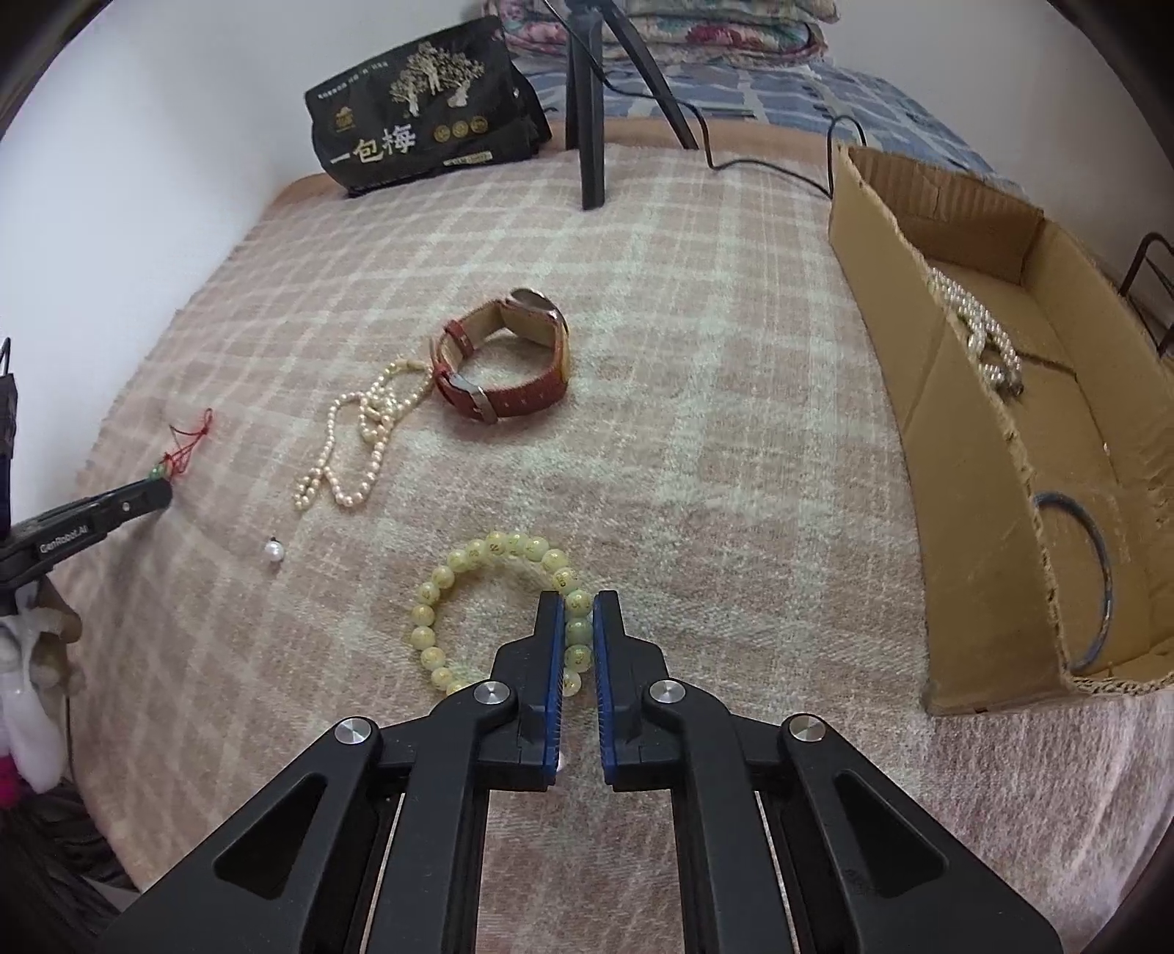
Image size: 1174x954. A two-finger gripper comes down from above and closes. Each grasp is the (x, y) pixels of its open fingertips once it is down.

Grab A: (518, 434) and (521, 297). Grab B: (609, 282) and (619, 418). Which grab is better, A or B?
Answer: A

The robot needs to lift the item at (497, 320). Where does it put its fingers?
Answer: [[418, 398], [591, 324]]

